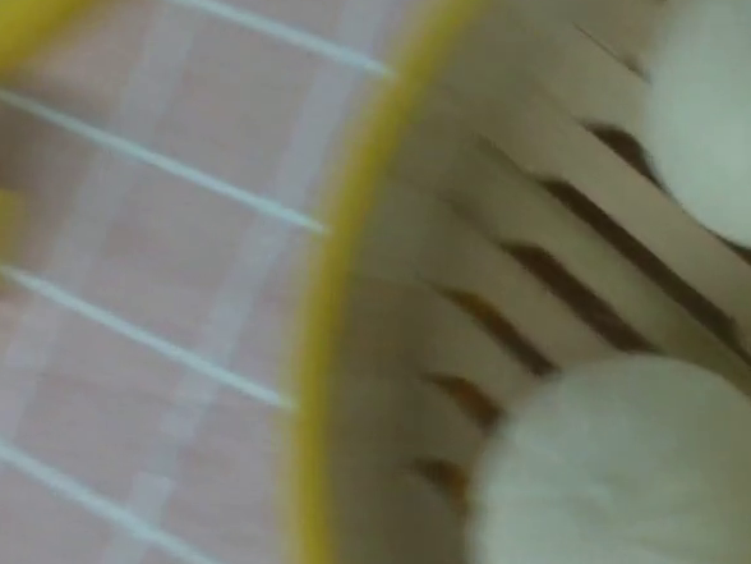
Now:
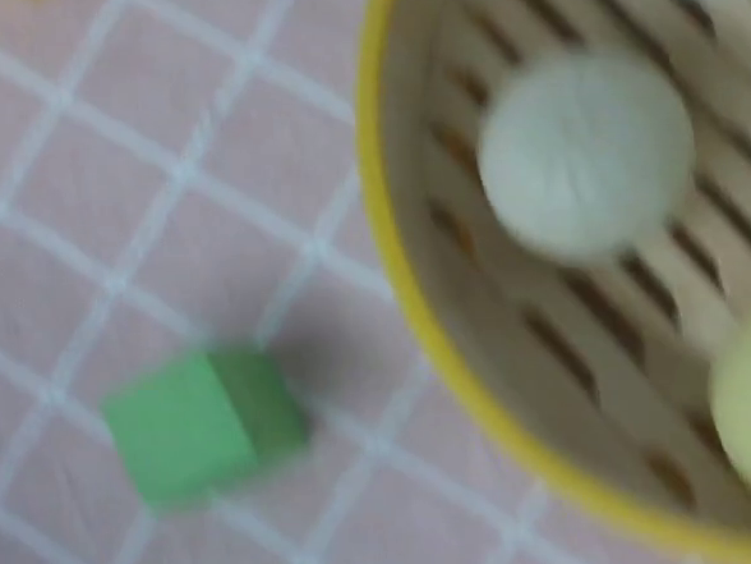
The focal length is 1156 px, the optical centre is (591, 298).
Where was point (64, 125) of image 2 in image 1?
[4, 479]
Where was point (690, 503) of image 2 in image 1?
out of view
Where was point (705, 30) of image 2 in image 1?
out of view
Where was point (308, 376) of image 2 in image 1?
out of view
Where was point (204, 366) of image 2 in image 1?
out of view
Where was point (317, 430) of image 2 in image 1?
out of view
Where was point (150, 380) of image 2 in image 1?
out of view
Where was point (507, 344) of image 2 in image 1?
out of view
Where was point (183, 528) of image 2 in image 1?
out of view
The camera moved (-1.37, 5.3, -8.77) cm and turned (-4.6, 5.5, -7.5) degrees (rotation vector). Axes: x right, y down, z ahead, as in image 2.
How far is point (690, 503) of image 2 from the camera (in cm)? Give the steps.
Same point in image 1: out of view, so can't triangulate
Estimated depth ≈ 28.6 cm
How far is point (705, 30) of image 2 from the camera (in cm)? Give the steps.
Same point in image 1: out of view, so can't triangulate
Estimated depth ≈ 29.5 cm
